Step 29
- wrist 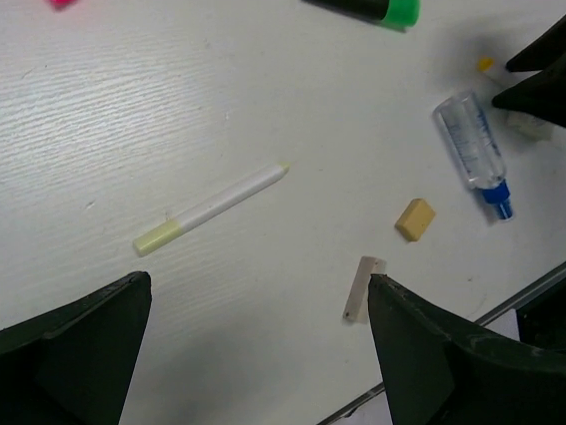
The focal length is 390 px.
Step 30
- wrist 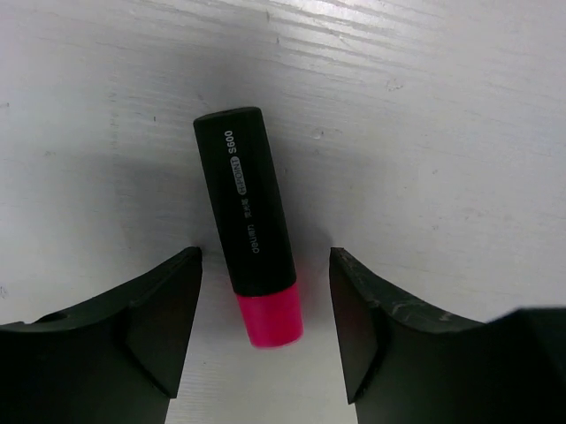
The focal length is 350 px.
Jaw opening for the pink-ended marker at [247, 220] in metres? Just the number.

0.026

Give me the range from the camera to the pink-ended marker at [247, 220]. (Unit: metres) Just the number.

0.131

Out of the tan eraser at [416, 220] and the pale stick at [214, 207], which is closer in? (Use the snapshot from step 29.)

pale stick

